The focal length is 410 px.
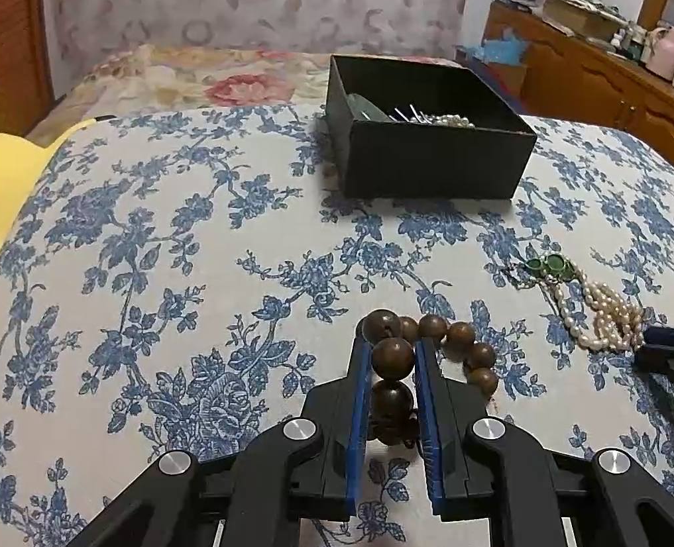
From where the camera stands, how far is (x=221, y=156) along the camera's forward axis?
0.941 ft

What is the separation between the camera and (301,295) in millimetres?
204

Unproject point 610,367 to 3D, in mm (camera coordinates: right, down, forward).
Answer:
(145, 54, 181)

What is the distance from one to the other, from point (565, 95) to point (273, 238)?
1.792 meters

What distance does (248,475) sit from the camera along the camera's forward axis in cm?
6.9

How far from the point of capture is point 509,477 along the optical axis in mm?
62

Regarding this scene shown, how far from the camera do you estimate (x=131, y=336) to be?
0.177 m

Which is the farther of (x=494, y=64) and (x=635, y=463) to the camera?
(x=494, y=64)

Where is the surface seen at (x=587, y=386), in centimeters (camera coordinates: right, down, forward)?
(12.5, 6.0, 17.4)

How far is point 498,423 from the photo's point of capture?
0.251 feet

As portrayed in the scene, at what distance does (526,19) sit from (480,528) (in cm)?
222.0

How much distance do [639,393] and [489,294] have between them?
4.14 inches

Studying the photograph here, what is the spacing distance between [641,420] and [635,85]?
1565 mm

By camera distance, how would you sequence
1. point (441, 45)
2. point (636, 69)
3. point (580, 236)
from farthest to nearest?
point (441, 45)
point (636, 69)
point (580, 236)

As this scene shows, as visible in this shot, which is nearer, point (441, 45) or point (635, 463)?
point (635, 463)

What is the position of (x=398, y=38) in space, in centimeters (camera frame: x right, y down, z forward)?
(30.0, -127.2, 192.4)

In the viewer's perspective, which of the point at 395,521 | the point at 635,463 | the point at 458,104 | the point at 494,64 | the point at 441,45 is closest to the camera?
the point at 635,463

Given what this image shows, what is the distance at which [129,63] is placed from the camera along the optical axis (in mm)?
1037

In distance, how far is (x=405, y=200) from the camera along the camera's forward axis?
265 mm

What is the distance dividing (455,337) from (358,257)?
2.87 inches

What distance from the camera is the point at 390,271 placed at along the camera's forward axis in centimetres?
22.0

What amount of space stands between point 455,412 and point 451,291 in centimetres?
13.5

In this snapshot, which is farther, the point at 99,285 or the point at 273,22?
the point at 273,22
